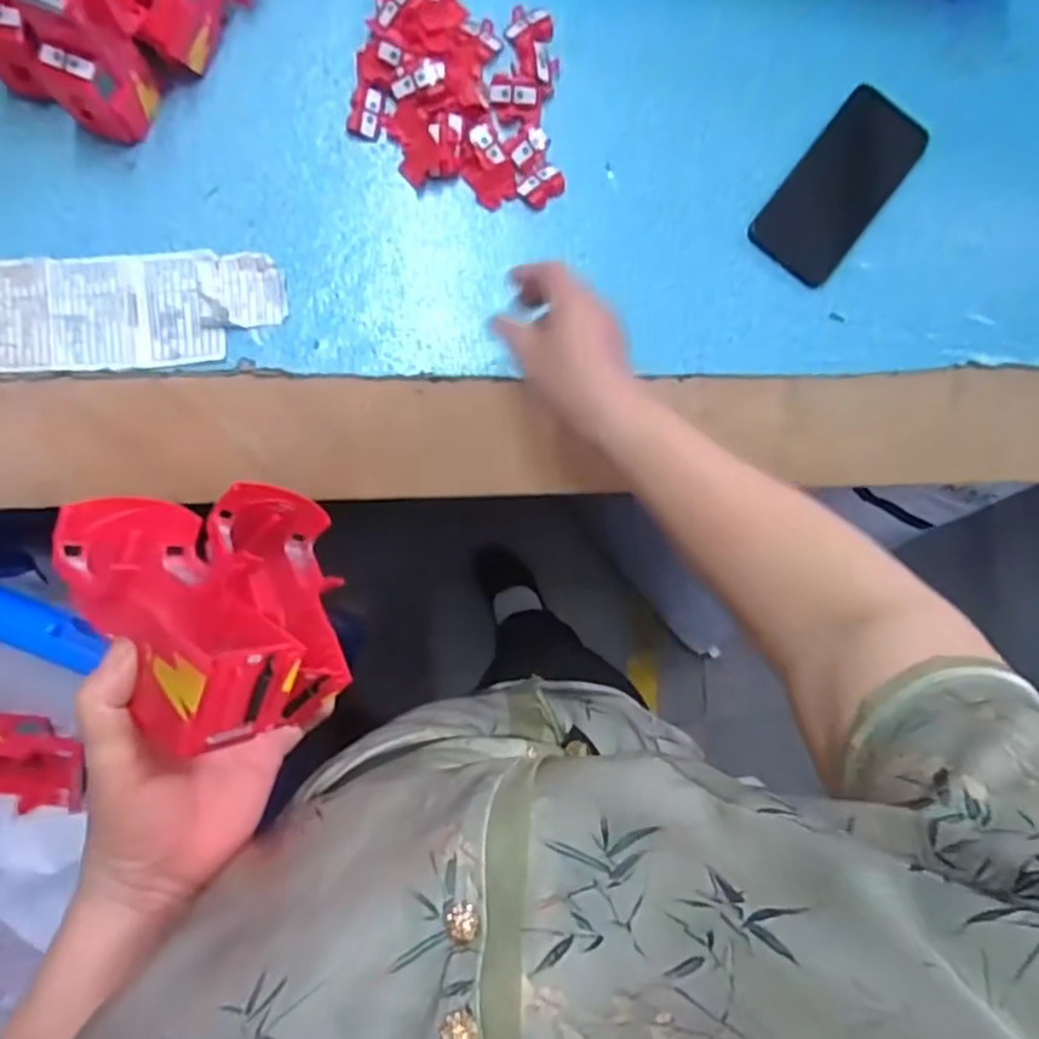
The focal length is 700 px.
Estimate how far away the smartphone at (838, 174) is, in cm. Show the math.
Opposite edges: (900, 109), (778, 264)
Actual span across the line of sight ≈ 16.4 cm
Apparent span = √((900 - 778)² + (264 - 109)²) = 197 px
Depth = focal length × actual span / apparent span = 700 × 16.4 / 197 = 58.3 cm
